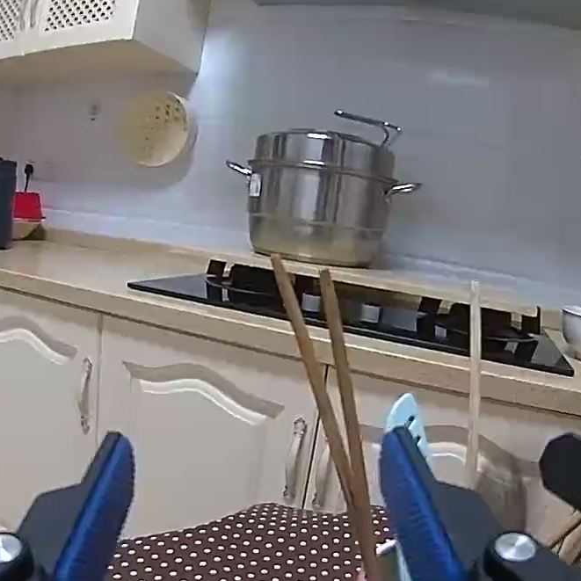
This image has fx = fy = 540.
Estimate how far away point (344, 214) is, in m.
0.972
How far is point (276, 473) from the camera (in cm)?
80.6
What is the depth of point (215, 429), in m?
0.842
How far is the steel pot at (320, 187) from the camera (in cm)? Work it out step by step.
Actual size: about 29.0 cm
Edges: (249, 220), (393, 174)
Apparent size = sqrt((393 - 249)^2 + (220 - 174)^2) = 151 px
Depth = focal length * actual size / apparent size = 540 * 29.0 / 151 = 103.7 cm
